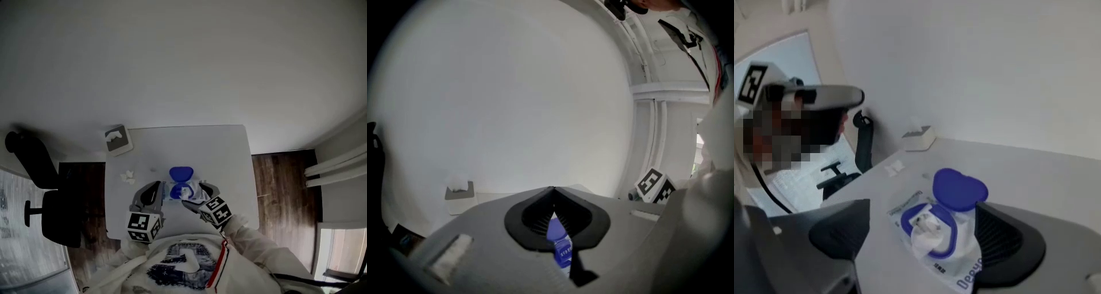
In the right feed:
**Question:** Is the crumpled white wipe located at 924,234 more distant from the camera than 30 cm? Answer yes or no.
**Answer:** no

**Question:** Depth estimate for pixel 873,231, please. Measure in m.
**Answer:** Pixel 873,231 sits about 0.215 m away.

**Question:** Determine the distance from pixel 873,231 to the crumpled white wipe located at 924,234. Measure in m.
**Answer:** Around 0.136 m.

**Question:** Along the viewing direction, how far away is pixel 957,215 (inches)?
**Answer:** 6.4 in from the camera.

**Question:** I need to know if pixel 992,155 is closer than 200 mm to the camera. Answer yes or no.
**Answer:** no

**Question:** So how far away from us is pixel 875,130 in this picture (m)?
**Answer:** I'd say 1.107 m.

